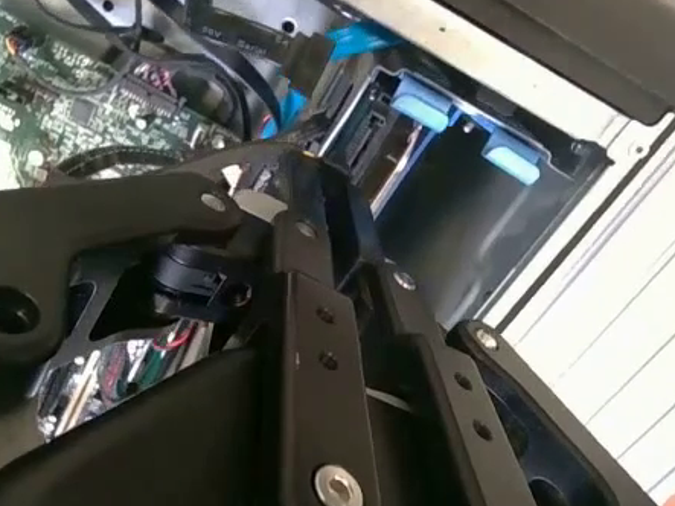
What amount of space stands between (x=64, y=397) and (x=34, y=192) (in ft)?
1.139

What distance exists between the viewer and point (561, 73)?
0.499 feet

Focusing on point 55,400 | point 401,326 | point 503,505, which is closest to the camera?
point 503,505

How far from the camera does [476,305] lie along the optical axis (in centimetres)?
20.4

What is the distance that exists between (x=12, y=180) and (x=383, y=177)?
24.6cm

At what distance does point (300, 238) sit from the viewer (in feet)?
0.398

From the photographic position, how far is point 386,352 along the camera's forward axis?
0.111 meters

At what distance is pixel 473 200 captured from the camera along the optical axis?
0.805 feet

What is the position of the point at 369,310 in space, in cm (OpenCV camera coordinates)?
(0.6, 1.1, 12.2)

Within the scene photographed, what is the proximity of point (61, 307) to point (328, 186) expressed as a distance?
0.313 ft

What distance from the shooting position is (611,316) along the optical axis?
379 millimetres

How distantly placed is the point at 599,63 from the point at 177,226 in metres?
0.112

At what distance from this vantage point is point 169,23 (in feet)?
0.976

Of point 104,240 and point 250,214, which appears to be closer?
point 104,240

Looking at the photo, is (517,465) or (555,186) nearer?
(517,465)

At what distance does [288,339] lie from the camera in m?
0.084

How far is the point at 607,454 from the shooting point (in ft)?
0.337

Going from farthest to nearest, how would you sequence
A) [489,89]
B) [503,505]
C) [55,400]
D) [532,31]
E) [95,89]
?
1. [55,400]
2. [95,89]
3. [489,89]
4. [532,31]
5. [503,505]

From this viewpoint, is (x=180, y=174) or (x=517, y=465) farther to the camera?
(x=180, y=174)

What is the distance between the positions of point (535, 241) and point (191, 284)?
0.378 feet

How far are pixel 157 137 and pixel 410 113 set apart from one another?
0.191 m

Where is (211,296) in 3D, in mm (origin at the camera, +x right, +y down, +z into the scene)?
(-24, 8, 112)

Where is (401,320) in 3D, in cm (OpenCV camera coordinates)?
(1.2, 1.2, 11.3)
